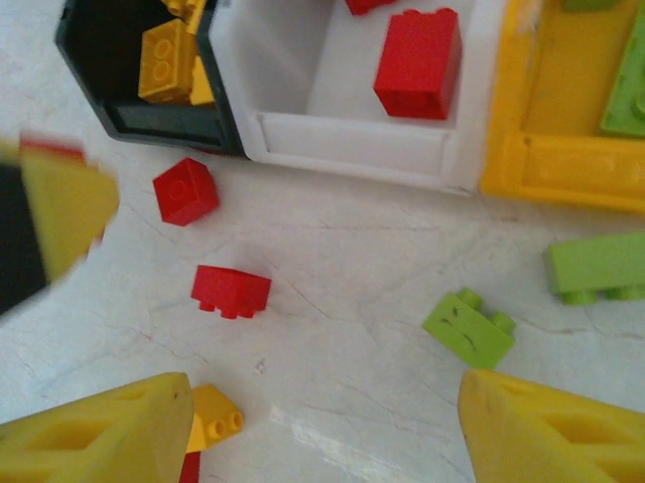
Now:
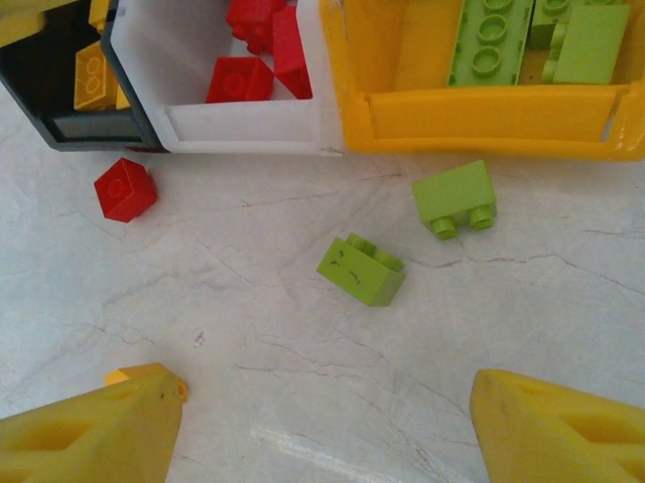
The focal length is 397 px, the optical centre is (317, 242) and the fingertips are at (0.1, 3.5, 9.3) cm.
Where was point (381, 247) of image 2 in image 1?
[488, 301]
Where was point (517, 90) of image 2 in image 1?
out of view
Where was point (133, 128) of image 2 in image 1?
[212, 129]
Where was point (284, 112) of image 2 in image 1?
[411, 140]
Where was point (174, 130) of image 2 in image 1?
[264, 139]
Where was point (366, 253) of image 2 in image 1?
[483, 314]
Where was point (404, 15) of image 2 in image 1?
[547, 31]
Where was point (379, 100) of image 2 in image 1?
[541, 143]
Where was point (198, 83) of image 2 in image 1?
[292, 86]
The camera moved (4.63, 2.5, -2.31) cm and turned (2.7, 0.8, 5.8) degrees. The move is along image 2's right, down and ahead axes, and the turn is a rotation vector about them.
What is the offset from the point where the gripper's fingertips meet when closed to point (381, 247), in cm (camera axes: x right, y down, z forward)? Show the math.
In image 1: (488, 301)
Lens distortion: small
With the camera's turn undone = (488, 301) rotated by (-2.7, -0.8, -5.8) degrees = (489, 302)
Shift in x = 489 − 381 = 108 px
Pixels from centre = 489 − 317 = 172 px
Depth = (focal length × move right − pixels from centre × move ahead) ÷ shift = (397 × 4.63 − 172 × (-2.31)) ÷ 108 = (1838.11 − (-397.32)) ÷ 108 = 2235.43 ÷ 108 = 20.7 cm
Right of the camera = (x − centre x) × depth ÷ focal length = (381 − 317) × 20.7 ÷ 397 = 3.3 cm
Down from the camera = (y − centre y) × depth ÷ focal length = (247 − 242) × 20.7 ÷ 397 = 0.3 cm
From the fingertips = (right, down, depth) − fingertips = (3.3, 0.3, 20.7) − (0.1, 3.5, 9.3) = (3.2, -3.2, 11.4) cm
Between the fingers? no
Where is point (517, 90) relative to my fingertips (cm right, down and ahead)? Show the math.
In image 1: out of view, so can't triangulate
Depth ≈ 14.9 cm
Right of the camera = (x − centre x) × depth ÷ focal length = (517 − 317) × 14.9 ÷ 397 = 7.5 cm
Down from the camera = (y − centre y) × depth ÷ focal length = (90 − 242) × 14.9 ÷ 397 = -5.7 cm
From the fingertips = (right, down, depth) − fingertips = (7.5, -5.7, 14.9) − (0.1, 3.5, 9.3) = (7.4, -9.2, 5.6) cm
Between the fingers? no
